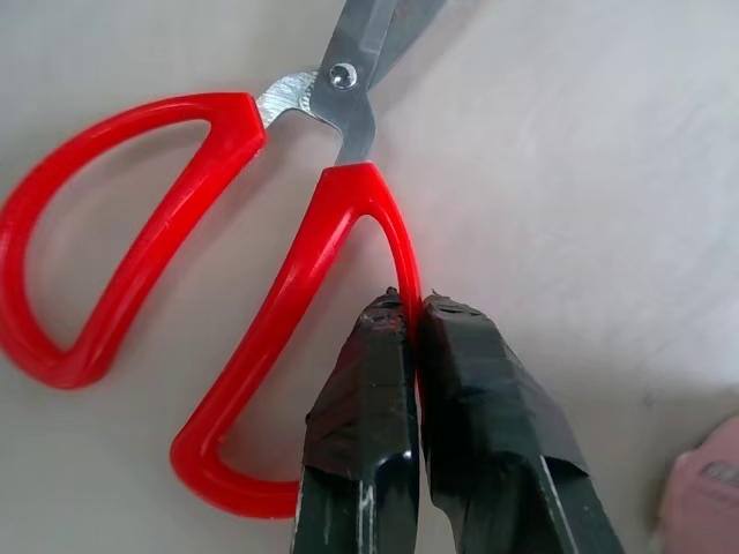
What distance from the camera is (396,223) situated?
96 millimetres

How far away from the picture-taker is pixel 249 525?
9.4 centimetres

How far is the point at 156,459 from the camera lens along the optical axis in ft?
0.322

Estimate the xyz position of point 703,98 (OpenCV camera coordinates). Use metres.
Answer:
(0.088, -0.046, 0.117)

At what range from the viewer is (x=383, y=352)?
72mm

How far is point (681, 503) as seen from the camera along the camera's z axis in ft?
0.309

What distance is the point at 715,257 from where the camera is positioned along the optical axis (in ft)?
0.357

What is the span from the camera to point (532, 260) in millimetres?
110

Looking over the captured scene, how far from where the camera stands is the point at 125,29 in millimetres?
120

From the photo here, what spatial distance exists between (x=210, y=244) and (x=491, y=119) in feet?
0.252

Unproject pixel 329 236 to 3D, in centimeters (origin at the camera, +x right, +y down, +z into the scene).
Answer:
(-0.7, -0.8, 9.5)

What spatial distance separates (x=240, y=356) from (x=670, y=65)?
0.131 meters

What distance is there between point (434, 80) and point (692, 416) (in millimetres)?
101

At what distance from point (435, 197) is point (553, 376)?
0.166ft

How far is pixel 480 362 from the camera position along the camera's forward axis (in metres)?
0.068

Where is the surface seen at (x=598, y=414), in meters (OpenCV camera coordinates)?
(0.053, 0.032, 0.102)

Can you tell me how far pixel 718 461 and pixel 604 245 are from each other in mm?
51
